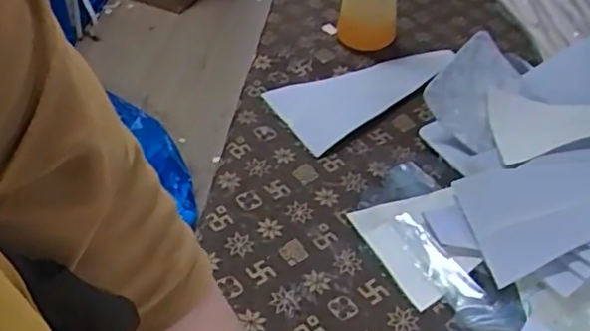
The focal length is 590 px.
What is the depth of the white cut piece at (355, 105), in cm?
65.4
